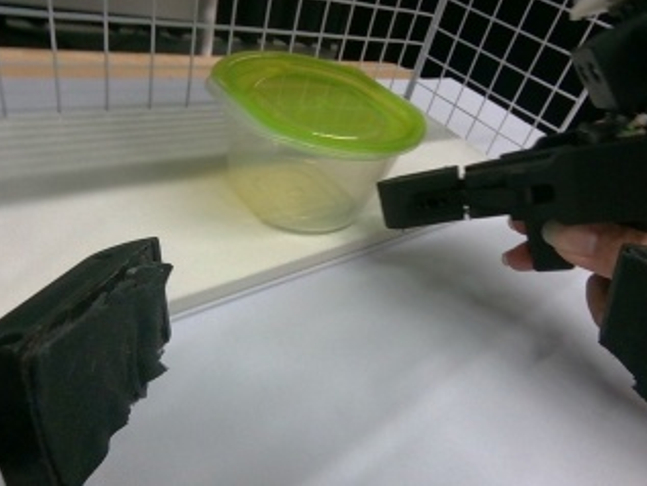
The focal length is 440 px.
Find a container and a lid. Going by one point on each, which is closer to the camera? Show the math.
Container: pixel (315, 186), depth ≈ 20.9 cm
Lid: pixel (315, 103), depth ≈ 23.1 cm
Compare the depths: 20.9 < 23.1
Closer: container
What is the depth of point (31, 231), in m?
0.183
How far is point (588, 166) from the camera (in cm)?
16.3
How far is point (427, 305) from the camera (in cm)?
24.3
